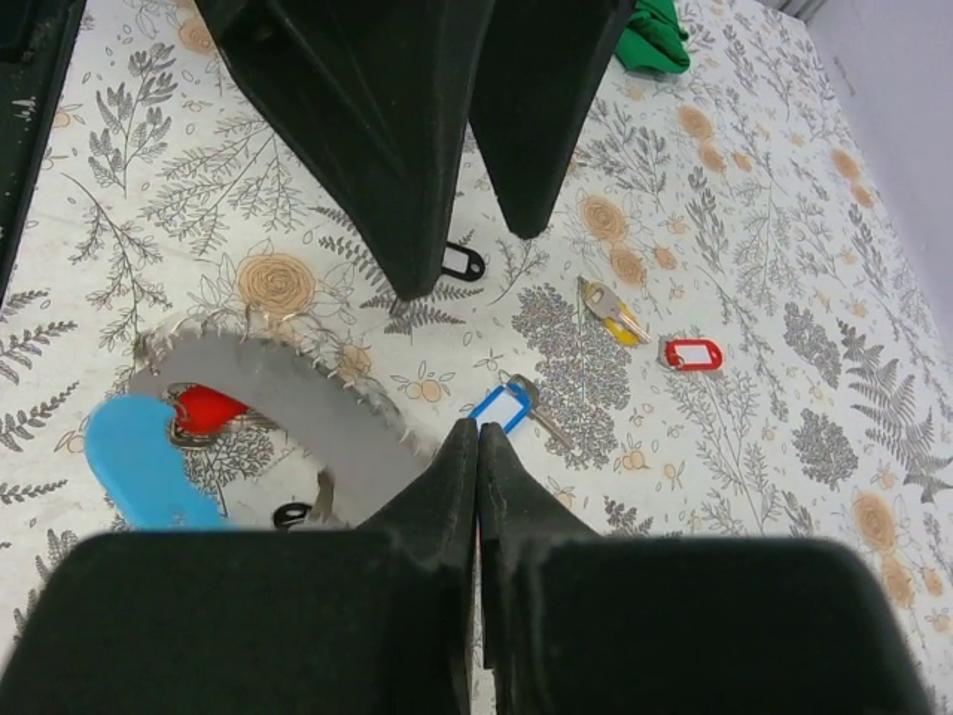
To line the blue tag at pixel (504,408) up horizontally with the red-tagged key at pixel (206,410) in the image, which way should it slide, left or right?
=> left
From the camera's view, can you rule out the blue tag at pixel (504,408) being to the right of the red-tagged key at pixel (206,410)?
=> no
